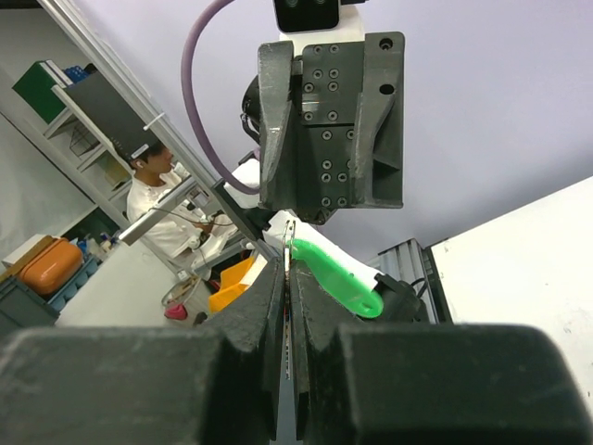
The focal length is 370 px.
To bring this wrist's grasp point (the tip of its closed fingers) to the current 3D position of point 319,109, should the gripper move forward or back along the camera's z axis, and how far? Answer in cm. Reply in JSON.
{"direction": "forward", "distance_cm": 7.1}

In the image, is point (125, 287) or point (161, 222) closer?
point (161, 222)

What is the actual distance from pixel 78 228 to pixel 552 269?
9.983 ft

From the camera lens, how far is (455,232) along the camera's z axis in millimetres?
799

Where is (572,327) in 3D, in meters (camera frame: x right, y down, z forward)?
(0.365, 0.140, 0.474)

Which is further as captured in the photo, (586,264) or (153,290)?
(153,290)

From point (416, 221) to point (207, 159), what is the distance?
0.47 m

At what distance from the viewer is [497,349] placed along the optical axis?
1.28 inches

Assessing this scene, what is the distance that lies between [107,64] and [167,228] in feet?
3.07

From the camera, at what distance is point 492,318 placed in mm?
555

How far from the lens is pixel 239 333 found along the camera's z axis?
7.6 centimetres

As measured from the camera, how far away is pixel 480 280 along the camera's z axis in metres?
0.62

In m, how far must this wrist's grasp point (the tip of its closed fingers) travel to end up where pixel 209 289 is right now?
2.81

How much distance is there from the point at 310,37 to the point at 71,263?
8.125ft

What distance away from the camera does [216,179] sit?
0.79 metres

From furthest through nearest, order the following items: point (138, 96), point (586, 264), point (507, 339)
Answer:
point (138, 96) → point (586, 264) → point (507, 339)

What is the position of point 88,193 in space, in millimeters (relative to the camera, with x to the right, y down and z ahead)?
(-1637, -222, 2877)

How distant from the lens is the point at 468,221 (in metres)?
0.78

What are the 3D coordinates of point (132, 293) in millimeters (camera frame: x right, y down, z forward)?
(-1163, 516, 2598)

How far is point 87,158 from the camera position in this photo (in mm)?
2658

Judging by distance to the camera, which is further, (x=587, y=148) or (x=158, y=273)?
(x=158, y=273)

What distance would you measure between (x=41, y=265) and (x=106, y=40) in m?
1.90

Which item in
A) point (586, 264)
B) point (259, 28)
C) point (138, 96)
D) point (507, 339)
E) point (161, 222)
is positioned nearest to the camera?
point (507, 339)

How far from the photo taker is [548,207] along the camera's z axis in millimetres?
655

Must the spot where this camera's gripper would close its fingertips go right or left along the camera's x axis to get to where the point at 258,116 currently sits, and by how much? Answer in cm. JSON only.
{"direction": "left", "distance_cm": 2.9}

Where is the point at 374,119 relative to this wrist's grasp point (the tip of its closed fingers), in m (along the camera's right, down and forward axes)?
(0.042, -0.068, 0.026)

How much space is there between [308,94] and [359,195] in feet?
0.34
